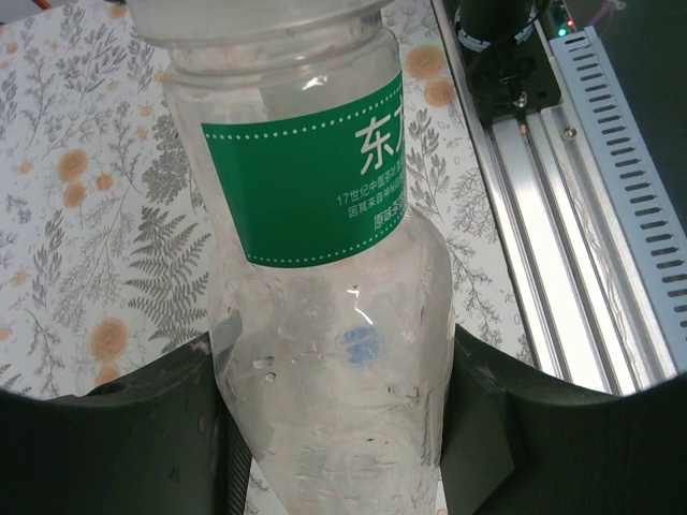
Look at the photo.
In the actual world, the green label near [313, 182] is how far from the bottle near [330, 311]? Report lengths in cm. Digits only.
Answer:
2.5
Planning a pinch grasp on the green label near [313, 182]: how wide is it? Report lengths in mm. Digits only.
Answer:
31
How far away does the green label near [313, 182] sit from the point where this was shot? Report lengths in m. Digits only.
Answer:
0.064
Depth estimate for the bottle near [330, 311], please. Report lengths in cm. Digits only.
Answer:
7.7
